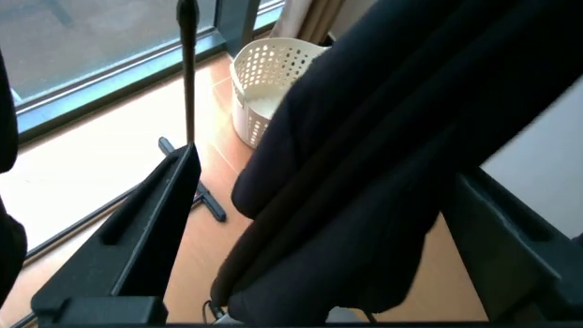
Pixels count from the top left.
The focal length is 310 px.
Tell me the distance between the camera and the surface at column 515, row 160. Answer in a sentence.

The camera is 4.1 ft from the surface at column 515, row 160.

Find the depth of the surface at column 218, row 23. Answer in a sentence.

It's roughly 4.8 ft from the lens.

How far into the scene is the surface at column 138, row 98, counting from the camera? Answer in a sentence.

The surface at column 138, row 98 sits about 4.3 ft away.

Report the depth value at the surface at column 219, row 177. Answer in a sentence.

It's about 4.1 ft away.

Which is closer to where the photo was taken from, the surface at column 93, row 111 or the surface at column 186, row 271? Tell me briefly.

The surface at column 186, row 271, I think.

